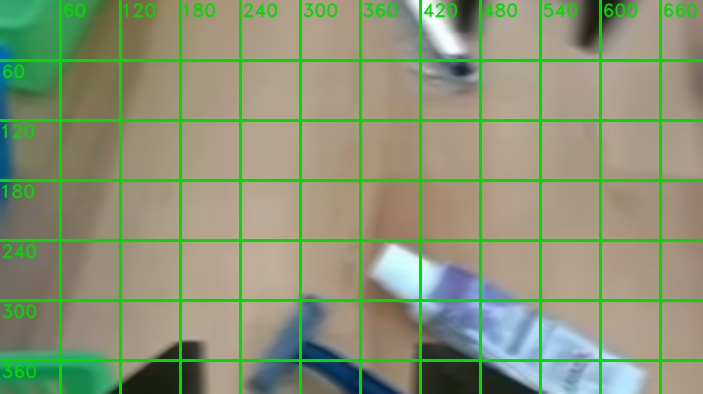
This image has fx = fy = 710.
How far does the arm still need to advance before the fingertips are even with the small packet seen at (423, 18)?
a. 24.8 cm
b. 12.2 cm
a.
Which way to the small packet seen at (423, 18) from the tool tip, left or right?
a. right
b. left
a.
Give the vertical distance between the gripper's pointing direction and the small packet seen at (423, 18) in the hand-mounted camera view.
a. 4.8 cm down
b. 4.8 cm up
b.
